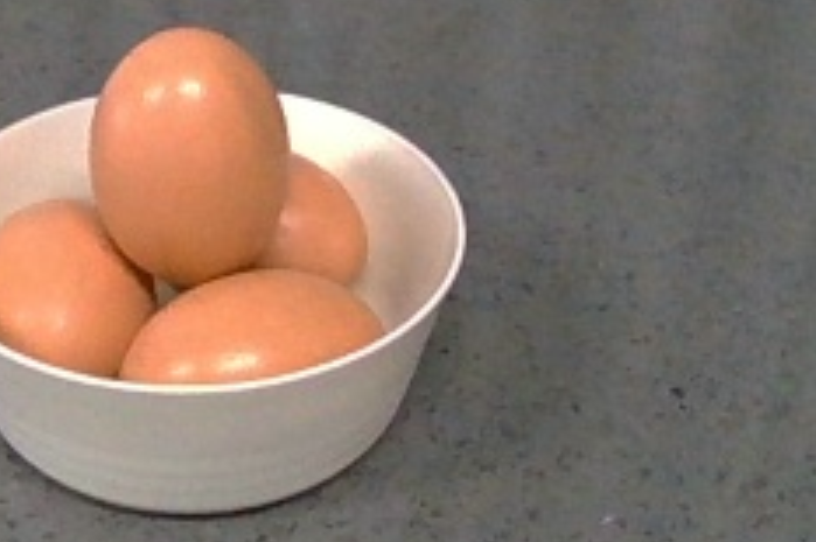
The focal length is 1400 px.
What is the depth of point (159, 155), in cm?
28.2
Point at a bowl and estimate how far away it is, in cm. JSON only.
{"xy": [120, 442], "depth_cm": 26.9}
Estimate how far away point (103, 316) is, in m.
0.292
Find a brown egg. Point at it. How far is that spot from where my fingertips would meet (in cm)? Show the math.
Where the fingertips would meet: pixel (348, 473), depth: about 10.0 cm
Brown egg: pixel (190, 134), depth: about 28.2 cm
Forward = object depth - fingertip depth = 28.2 - 10.0 = 18.2 cm
Right of the fingertips: about -1.7 cm
Down from the fingertips: about -2.8 cm
Straight-line distance = sqrt(forward^2 + right^2 + down^2) = sqrt(18.2^2 + (-1.7)^2 + (-2.8)^2) = 18.5 cm
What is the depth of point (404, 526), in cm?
28.8
